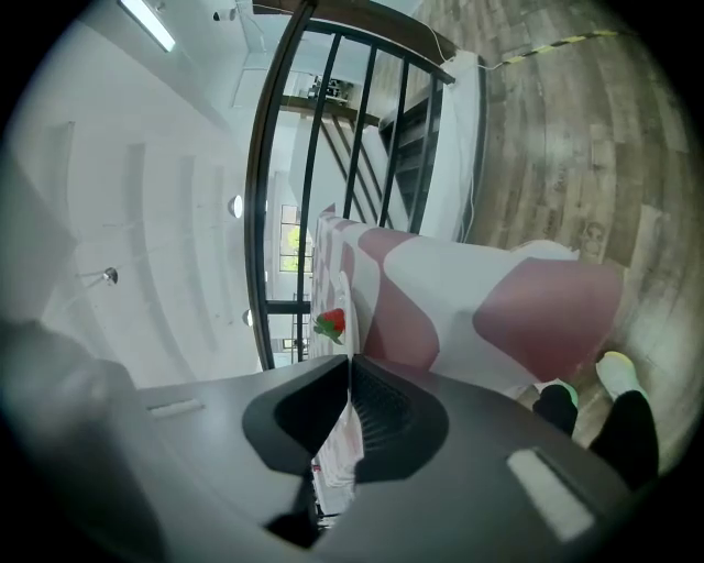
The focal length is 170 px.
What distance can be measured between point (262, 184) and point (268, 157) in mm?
110

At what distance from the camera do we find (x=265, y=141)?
49.7 cm

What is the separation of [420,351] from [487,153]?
107.9 cm

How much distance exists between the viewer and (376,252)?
139 millimetres

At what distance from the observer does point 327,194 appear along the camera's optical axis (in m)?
1.938

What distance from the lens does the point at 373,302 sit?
145 mm

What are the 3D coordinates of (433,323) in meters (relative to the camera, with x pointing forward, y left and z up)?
(0.076, -0.040, -0.023)

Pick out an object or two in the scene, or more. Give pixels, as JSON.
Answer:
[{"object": "plate", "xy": [345, 305]}]

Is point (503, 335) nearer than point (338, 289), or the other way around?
point (503, 335)

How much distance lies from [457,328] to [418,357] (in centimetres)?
3.7

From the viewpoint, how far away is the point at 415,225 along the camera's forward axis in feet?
2.804

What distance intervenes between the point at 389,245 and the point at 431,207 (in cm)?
100.0

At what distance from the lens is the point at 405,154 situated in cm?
169.8

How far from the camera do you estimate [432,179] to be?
2.918 ft

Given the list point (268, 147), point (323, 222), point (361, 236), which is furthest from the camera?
point (268, 147)

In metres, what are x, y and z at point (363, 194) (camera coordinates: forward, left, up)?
(2.066, -0.143, 1.094)

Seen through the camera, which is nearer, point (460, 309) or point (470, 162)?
point (460, 309)

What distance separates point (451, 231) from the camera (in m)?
0.798
